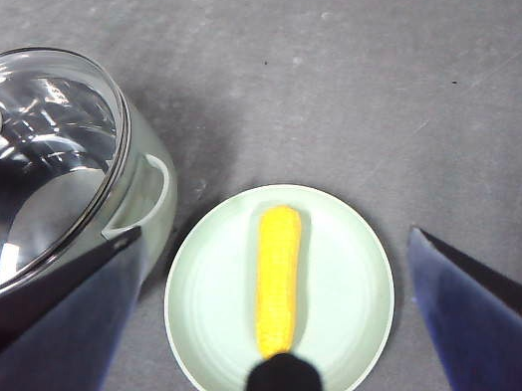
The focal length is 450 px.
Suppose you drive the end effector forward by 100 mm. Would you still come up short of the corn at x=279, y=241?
Yes
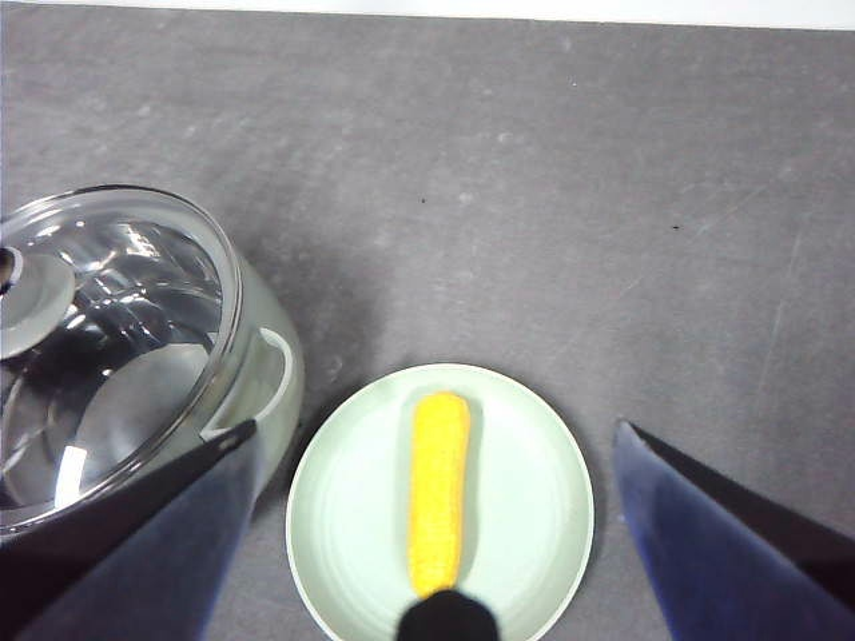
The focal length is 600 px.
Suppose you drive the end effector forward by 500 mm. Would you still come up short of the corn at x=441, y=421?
No
